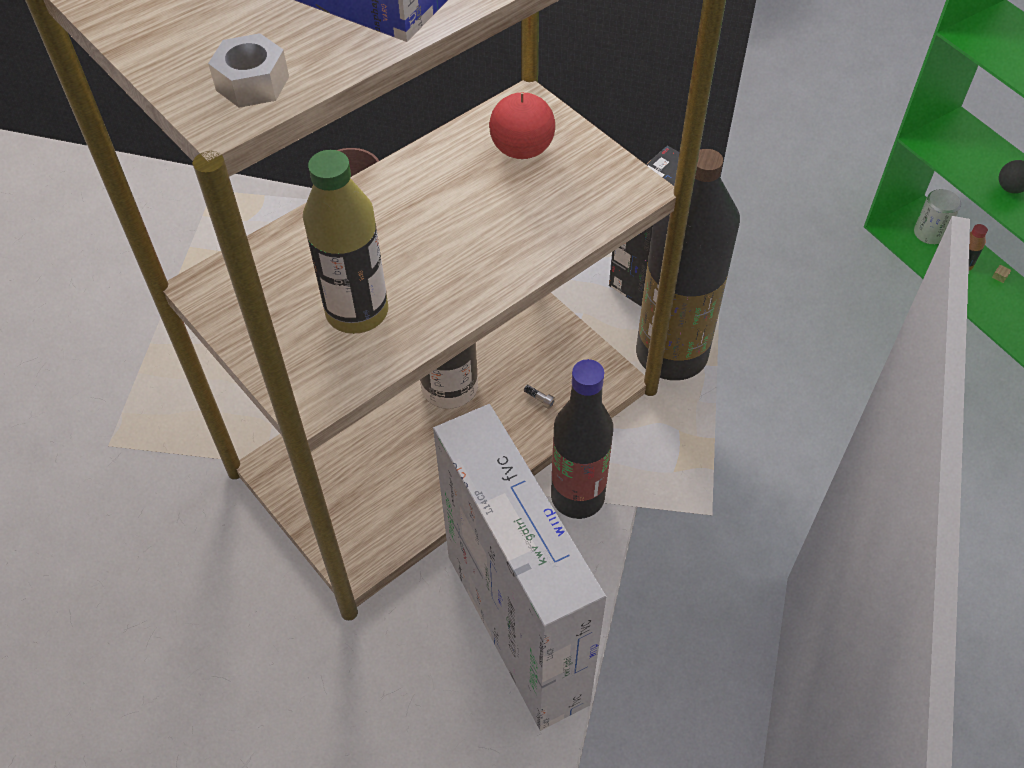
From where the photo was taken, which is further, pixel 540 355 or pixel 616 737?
pixel 616 737

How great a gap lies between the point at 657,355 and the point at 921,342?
0.321 meters

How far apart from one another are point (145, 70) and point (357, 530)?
612 millimetres

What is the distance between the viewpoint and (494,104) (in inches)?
43.58

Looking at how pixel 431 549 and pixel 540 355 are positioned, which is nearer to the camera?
pixel 431 549

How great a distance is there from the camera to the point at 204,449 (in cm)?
125.3

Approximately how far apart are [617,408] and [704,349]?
12.2 cm

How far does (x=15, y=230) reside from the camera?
4.767ft

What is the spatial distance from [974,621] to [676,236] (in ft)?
4.204

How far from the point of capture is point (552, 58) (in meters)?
1.598

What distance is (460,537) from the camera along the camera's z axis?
1.054 m

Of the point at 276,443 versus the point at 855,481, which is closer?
the point at 276,443

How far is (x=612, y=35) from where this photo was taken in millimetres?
1539

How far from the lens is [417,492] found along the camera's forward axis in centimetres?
119.8

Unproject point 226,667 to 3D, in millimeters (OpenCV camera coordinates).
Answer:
(-287, 285, 1104)

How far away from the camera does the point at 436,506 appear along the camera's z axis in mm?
1188

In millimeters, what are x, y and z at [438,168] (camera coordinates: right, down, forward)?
(-71, -207, 1054)
